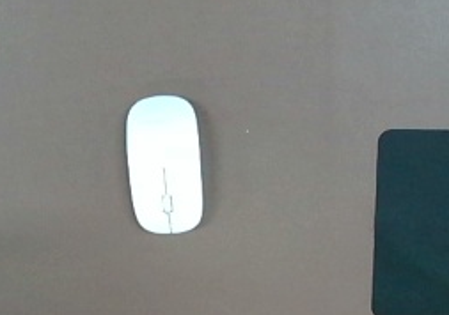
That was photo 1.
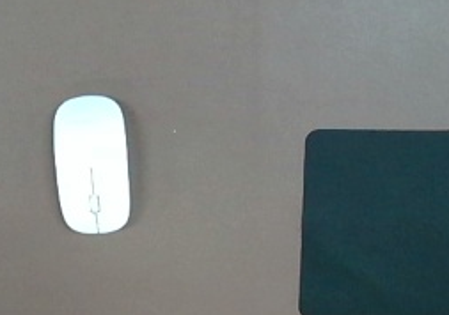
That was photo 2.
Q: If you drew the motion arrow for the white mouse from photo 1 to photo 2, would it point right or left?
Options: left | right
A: left
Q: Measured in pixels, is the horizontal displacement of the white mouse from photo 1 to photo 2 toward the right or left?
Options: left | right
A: left
